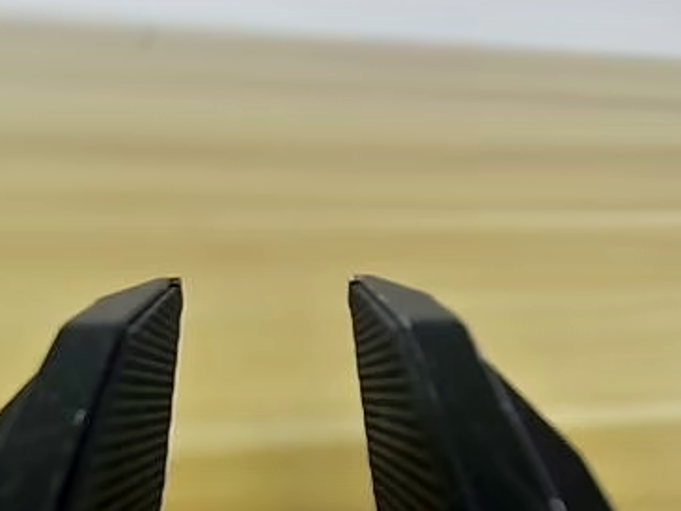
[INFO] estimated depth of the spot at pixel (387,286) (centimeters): 9.1
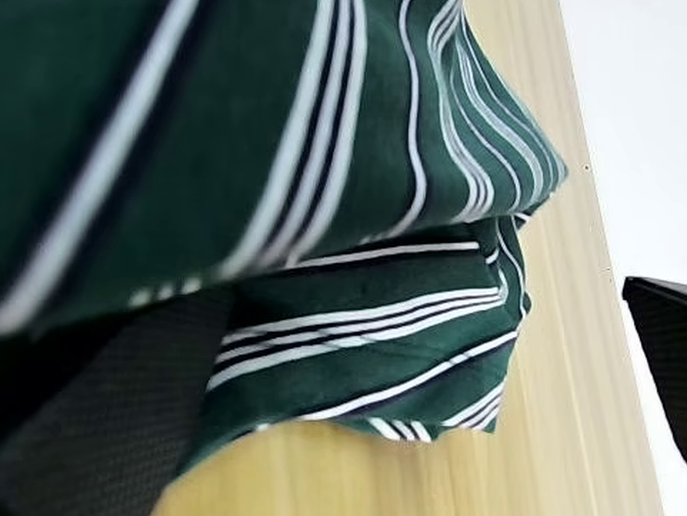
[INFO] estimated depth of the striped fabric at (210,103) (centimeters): 8.3
